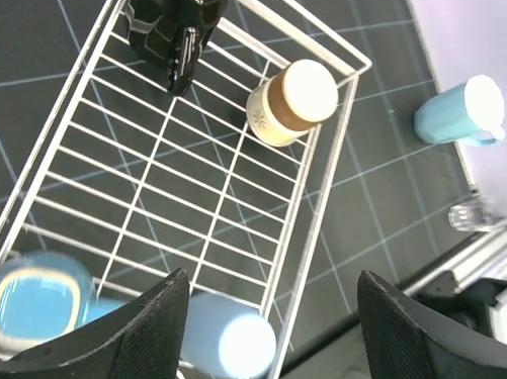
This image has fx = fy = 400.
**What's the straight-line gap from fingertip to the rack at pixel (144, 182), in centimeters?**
approx. 33.3 cm

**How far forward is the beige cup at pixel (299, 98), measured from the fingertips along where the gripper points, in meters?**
approx. 0.275 m

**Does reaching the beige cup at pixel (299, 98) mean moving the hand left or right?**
right

